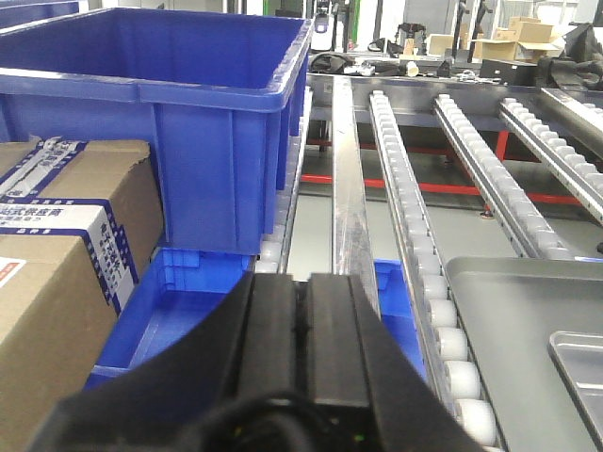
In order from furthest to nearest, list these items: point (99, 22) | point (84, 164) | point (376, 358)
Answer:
point (99, 22), point (84, 164), point (376, 358)

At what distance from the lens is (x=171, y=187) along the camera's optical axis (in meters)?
0.417

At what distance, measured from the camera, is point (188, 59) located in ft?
2.484

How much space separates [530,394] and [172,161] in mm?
337

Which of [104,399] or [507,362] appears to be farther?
[507,362]

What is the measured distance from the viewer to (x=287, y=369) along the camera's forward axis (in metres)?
0.081

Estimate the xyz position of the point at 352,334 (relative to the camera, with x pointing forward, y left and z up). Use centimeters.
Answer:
(9.2, -1.2, -2.6)

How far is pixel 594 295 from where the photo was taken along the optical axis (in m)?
0.432

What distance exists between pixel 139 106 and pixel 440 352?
1.015 ft

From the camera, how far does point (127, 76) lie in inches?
30.05

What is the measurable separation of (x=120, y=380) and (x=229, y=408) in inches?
0.67

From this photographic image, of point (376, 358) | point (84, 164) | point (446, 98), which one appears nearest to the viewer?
point (376, 358)

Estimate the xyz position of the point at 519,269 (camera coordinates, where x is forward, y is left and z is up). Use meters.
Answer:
(0.455, -0.222, -0.062)

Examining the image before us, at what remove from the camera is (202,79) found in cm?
77.0

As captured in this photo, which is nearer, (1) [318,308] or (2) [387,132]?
(1) [318,308]

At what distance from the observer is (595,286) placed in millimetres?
446

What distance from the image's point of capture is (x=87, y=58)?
654mm

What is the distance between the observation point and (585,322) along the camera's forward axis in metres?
0.400

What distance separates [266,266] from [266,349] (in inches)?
15.06

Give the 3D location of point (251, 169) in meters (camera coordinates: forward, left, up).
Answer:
(0.405, 0.034, 0.031)

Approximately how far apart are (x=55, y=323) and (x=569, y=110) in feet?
3.055

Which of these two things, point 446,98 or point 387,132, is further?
point 446,98

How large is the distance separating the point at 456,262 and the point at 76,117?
36.9 cm
